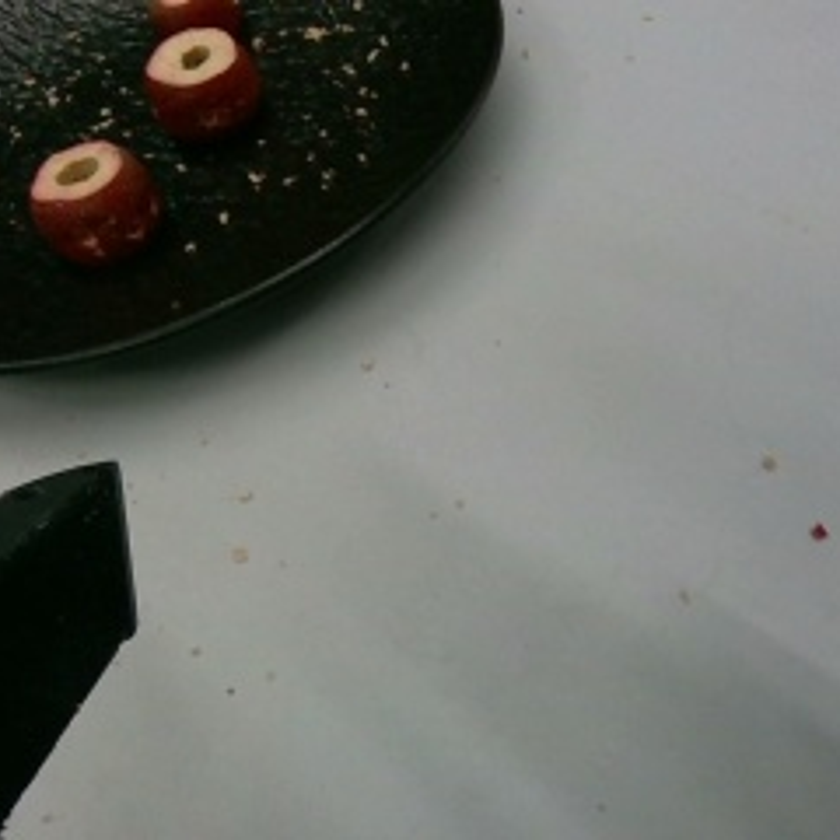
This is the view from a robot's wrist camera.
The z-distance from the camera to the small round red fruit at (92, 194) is 0.177 m.
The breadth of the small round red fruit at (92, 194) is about 0.029 m.
